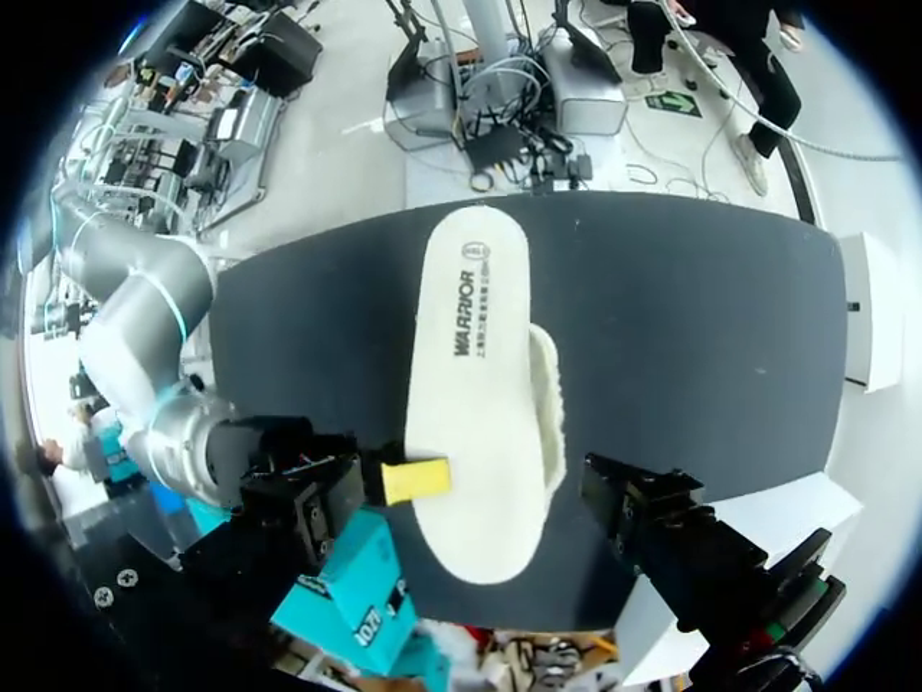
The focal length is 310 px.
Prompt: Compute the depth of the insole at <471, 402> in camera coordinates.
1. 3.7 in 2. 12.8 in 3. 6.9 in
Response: 3.

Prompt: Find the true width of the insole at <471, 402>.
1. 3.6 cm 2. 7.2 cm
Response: 2.

